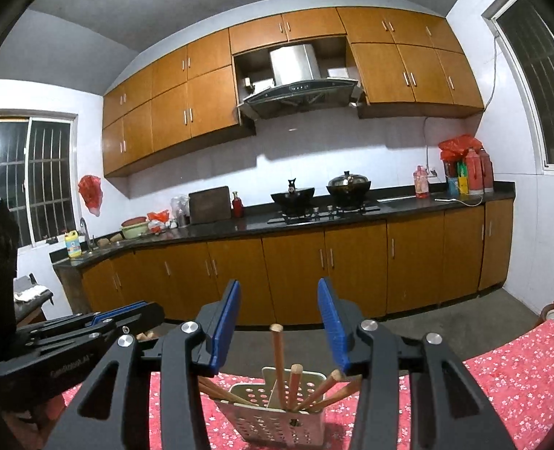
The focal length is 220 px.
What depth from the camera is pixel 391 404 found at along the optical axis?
4.1cm

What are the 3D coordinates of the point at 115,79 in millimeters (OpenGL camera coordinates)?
(-1848, 1663, -1638)

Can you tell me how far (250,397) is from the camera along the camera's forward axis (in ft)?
0.826

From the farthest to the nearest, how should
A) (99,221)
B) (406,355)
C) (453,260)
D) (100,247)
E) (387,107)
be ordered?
(99,221) > (100,247) > (387,107) > (453,260) > (406,355)

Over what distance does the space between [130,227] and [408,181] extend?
2.623m

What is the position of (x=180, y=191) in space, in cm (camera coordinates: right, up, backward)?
(-96.6, 33.8, -208.8)

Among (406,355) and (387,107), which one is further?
(387,107)

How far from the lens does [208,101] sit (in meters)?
1.489

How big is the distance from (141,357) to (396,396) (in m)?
0.089

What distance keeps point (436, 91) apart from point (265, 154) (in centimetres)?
154.3

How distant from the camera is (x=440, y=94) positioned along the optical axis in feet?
3.730

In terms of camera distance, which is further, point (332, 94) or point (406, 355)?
point (332, 94)

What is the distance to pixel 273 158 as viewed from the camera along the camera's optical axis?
1.858 metres

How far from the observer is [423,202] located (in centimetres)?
130.6

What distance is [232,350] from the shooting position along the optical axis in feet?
4.401

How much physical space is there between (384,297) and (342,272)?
0.353 meters

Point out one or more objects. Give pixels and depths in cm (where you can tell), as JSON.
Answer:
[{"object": "floral tablecloth", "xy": [516, 383]}, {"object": "perforated metal holder", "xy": [280, 416], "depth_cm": 18.0}]

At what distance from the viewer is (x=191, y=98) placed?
1.510 metres
